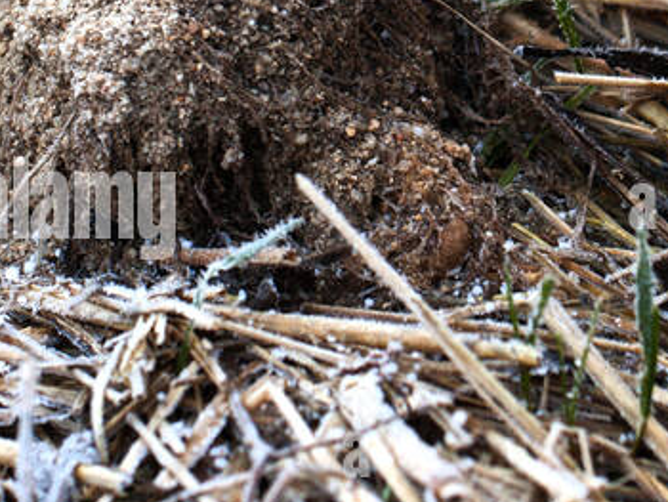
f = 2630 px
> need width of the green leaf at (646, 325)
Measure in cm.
It's about 0.5 cm across.
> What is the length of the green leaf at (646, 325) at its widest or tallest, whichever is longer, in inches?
Somewhere around 2.4 in.
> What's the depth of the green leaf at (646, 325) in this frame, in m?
Roughly 0.726 m from the viewpoint.
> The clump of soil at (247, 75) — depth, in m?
Somewhere near 0.806 m.
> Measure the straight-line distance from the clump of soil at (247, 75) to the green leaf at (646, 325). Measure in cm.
~15.2 cm
